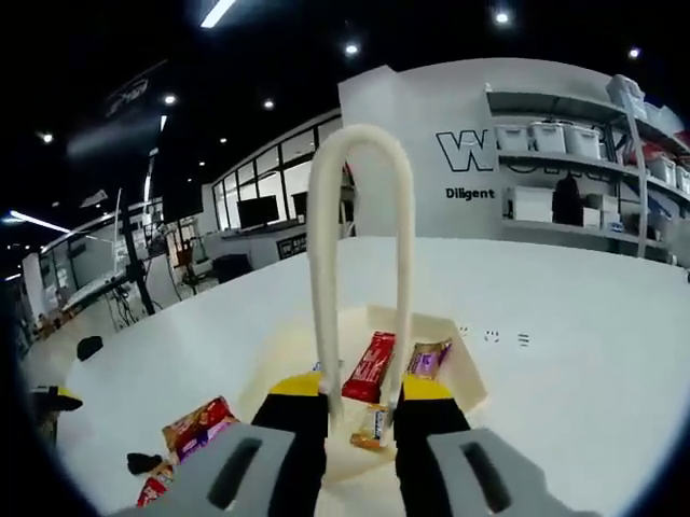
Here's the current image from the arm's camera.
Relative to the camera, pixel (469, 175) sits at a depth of 6.3 ft.
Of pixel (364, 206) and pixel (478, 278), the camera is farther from pixel (364, 206).
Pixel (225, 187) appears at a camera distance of 15.8 ft.
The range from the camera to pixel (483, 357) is 0.7 ft.
